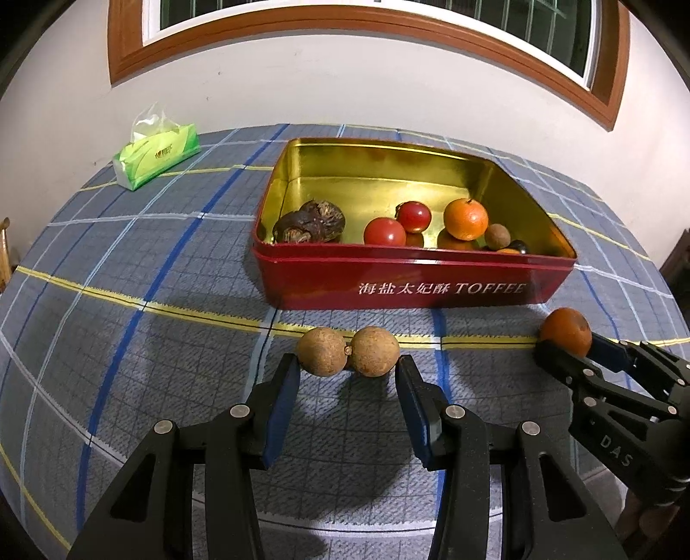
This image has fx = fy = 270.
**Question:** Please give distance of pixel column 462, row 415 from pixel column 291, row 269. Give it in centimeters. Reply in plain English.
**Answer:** The distance of pixel column 462, row 415 from pixel column 291, row 269 is about 10.6 centimeters.

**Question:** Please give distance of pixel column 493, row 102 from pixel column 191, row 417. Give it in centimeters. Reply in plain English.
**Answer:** The distance of pixel column 493, row 102 from pixel column 191, row 417 is about 78.1 centimeters.

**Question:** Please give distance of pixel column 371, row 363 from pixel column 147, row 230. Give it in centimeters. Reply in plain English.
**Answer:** The distance of pixel column 371, row 363 from pixel column 147, row 230 is about 25.7 centimeters.

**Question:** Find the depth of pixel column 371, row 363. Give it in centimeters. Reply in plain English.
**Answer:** In camera coordinates, pixel column 371, row 363 has a depth of 11.1 centimeters.

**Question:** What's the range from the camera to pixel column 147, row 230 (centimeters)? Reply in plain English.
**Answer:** In this image, the depth of pixel column 147, row 230 is roughly 21.3 centimeters.

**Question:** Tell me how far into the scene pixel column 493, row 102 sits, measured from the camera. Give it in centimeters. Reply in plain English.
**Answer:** The camera sees pixel column 493, row 102 at a depth of 46.0 centimeters.

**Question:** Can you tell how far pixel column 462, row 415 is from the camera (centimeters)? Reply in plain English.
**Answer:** The range from the camera to pixel column 462, row 415 is 7.2 centimeters.

